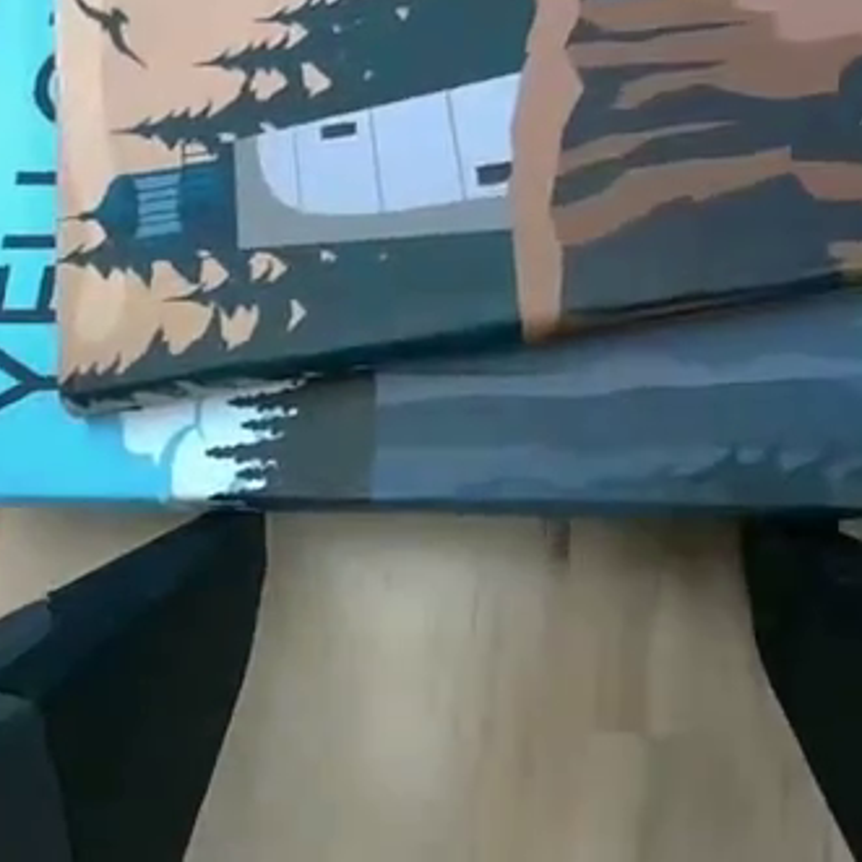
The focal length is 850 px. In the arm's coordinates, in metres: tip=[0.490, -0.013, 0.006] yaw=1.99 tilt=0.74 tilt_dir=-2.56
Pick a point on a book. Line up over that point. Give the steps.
Book: pixel (483, 136)
Where the gripper would land: (507, 547)
Error right in the image ≈ 0.001 m
Error up in the image ≈ 0.038 m
Image right, in the arm's axes = (cos(yaw), sin(yaw)) = (cos(1.99), sin(1.99)) = (-0.407, 0.913)
Image up, in the arm's axes = (-sin(yaw), cos(yaw)) = (-0.913, -0.407)
Move = error right × image right + error up × image up = 0.001 × (-0.407, 0.913) + 0.038 × (-0.913, -0.407) = (-0.035, -0.015) m
New position = tip + move = (0.490, -0.013) + (-0.035, -0.015) = (0.455, -0.028) m
Length of the move = √((-0.035)² + (-0.015)²) = 0.038 m
Lined up to begin with (within 0.02 m)? 0.038 ≥ 0.02, so no
